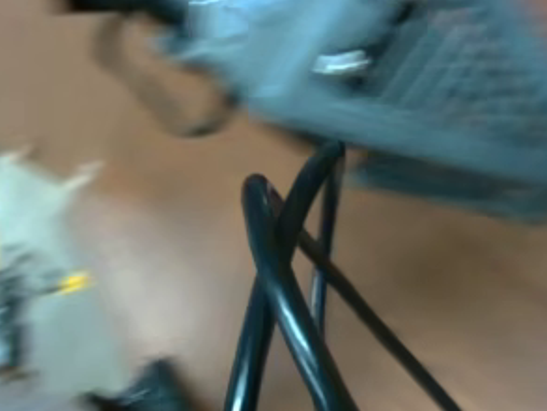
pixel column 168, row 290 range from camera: 69.8 centimetres.
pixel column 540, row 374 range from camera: 41.1 centimetres.
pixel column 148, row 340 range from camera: 68.2 centimetres.
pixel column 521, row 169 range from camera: 14.7 centimetres.
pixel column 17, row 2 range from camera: 80.8 centimetres.
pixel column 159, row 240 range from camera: 75.2 centimetres.
